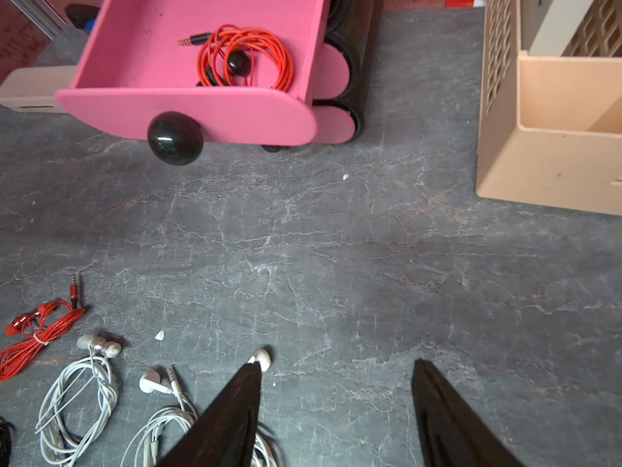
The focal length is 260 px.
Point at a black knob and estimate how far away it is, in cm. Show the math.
Pixel: (175, 133)
Opposite edges: (167, 163), (183, 114)
Span in pixels = √((183 - 167)² + (163 - 114)²) = 52 px
Physical span ≈ 3.0 cm
Depth = focal length × physical span / span in pixels = 260 × 3.0 / 52 = 15.0 cm
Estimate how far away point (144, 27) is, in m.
0.216
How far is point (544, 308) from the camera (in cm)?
21.5
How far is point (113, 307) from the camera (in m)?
0.278
